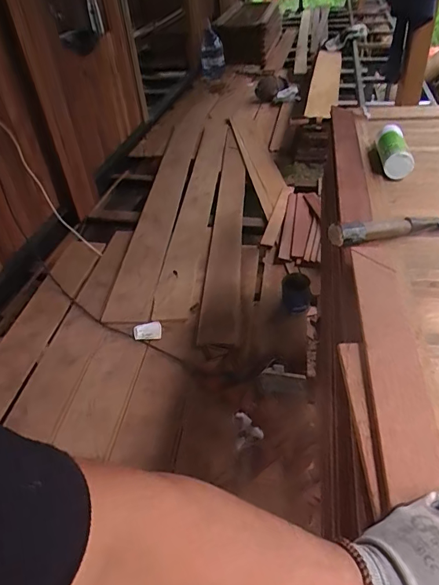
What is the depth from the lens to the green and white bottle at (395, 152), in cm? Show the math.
Opposite edges: (386, 125), (402, 179)
True size across the view ≈ 13.6 cm
Size in pixels = √((402 − 386)² + (179 − 125)²) = 56 px
Focal length ≈ 420 px
Depth = focal length × true size ÷ size in pixels = 420 × 13.6 ÷ 56 = 102.0 cm
